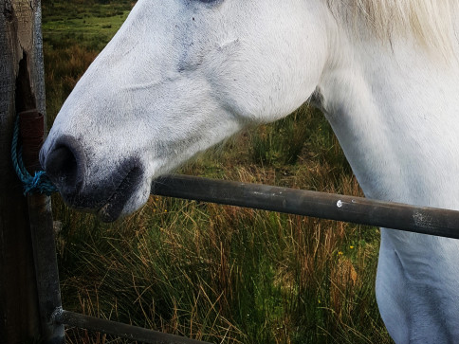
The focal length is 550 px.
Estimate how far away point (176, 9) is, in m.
0.786
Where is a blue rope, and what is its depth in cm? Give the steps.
Pixel: (23, 172)
Opposite edges: (15, 117), (45, 194)
Size in pixels = sqrt((45 - 15)**2 + (194 - 117)**2) = 83 px
Physical size ~ 12.5 cm
Distance from the camera = focal length * physical size / size in pixels = 550 * 12.5 / 83 = 82.8 cm
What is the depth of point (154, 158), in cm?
78.1
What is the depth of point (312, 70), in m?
0.820
